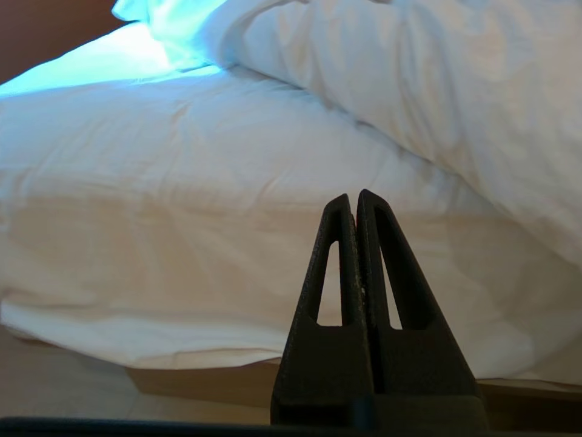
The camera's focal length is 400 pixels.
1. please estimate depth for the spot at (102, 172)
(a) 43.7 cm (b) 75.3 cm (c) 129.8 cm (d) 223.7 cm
(a)
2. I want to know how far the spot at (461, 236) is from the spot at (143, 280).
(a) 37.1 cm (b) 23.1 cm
(a)
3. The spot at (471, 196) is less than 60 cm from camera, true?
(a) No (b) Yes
(b)
